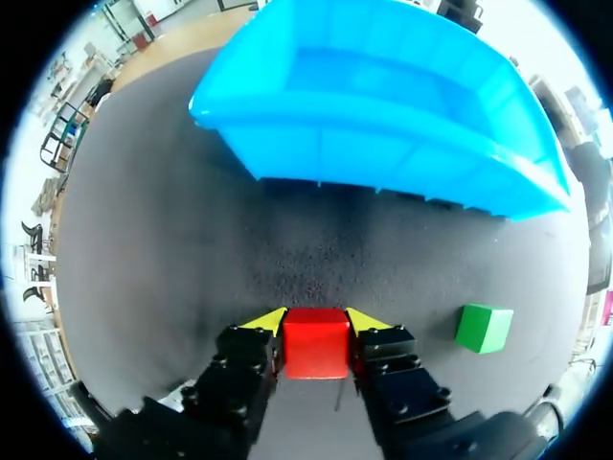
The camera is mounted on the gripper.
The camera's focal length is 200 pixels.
So how far away from us is the surface at <192, 282> in this picture in inches? No need to be exact.

4

Depth of the red cube at <314, 347> from the viewer in inches? No need to be exact.

3

Can you tell how far the surface at <430, 169> is from the camera in inches? No need to be exact.

3

Seen from the camera, which is farther off, the surface at <155, 257> or the surface at <372, 378>?

surface at <155, 257>

How far is the surface at <430, 169> to the red cube at <314, 347> in inches? No need to be exact.

4

How far is it from the surface at <388, 92> over to the surface at <192, 282> in inches? No need to be exact.

8

